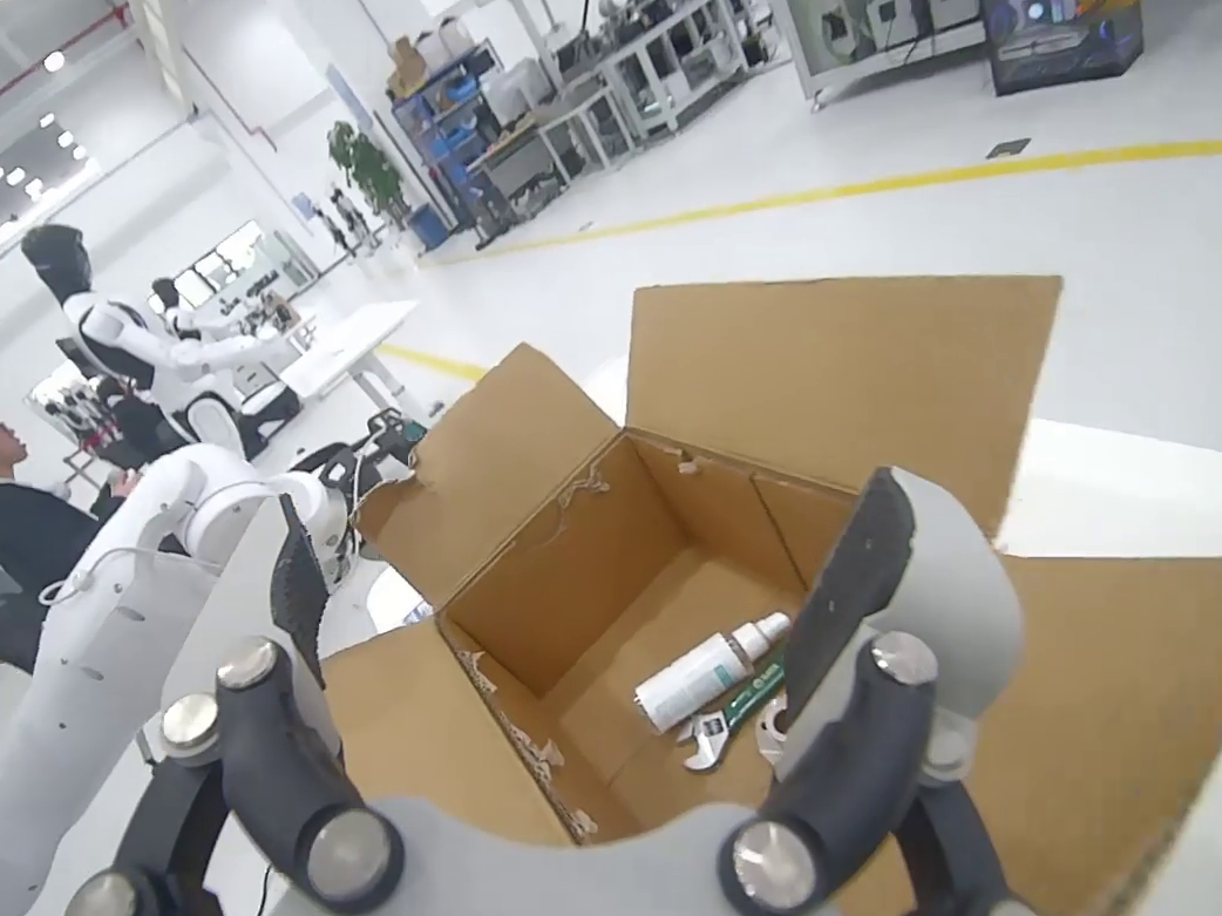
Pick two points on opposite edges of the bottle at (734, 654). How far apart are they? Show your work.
Real size ≈ 13.7 cm
Edges: (645, 714), (788, 618)
Size in pixels = √((788 − 645)² + (714 − 618)²) = 172 px
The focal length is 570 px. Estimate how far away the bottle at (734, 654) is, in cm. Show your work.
Depth = focal length × real size / size in pixels = 570 × 13.7 / 172 = 45.4 cm
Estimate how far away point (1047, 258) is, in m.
1.45
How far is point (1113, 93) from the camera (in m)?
1.80
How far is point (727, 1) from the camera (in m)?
4.64
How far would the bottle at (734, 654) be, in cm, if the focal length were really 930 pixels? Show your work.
Depth = focal length × real size / size in pixels = 930 × 13.7 / 172 = 74.1 cm
